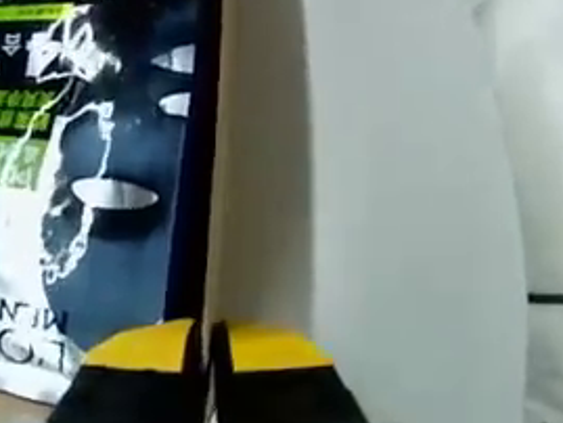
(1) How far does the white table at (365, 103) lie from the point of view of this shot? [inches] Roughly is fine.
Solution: Around 8 in
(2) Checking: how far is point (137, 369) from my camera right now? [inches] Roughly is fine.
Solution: Around 3 in
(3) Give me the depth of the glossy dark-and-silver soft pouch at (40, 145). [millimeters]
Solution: Around 124 mm
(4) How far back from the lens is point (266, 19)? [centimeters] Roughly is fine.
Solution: Around 21 cm
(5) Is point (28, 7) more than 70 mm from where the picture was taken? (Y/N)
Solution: Y
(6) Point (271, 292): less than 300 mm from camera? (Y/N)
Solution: Y
